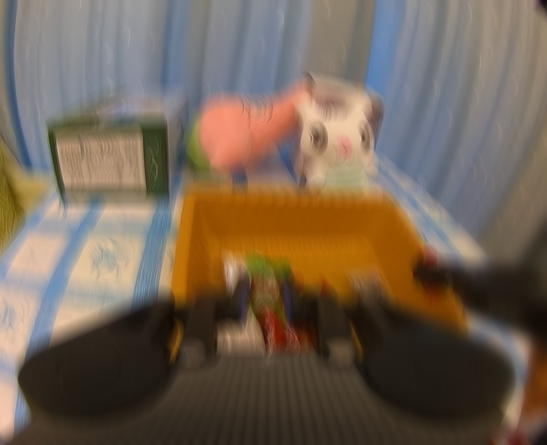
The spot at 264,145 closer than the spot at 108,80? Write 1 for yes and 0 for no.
1
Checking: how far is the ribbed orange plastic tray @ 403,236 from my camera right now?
Somewhere near 28.8 cm.
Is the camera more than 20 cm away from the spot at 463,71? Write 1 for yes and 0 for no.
1
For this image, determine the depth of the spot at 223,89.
The spot at 223,89 sits about 61.7 cm away.
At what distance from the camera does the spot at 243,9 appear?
That's 48.4 cm.
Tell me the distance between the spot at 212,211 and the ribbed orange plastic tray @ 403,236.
My estimate is 23.6 cm.
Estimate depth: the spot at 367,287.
Maybe 26.1 cm.
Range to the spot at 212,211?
The camera is 28.6 cm from the spot at 212,211.
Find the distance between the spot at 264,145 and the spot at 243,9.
About 40.3 cm, straight-line.
